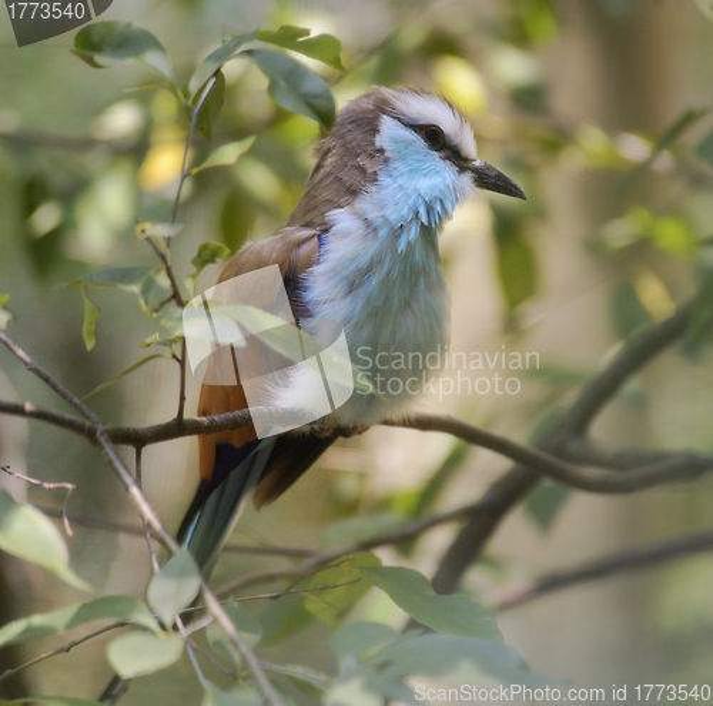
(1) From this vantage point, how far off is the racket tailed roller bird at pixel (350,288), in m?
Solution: 0.523 metres from the camera.
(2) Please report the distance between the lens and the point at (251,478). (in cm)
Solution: 58.3 centimetres or so.
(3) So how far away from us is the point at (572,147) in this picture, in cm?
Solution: It's roughly 75.2 centimetres from the lens.
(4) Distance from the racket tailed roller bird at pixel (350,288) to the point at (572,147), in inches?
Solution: Just about 11.4 inches.
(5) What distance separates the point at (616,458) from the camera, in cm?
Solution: Approximately 64.4 centimetres.
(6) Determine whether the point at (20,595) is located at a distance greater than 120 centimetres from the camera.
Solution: No.
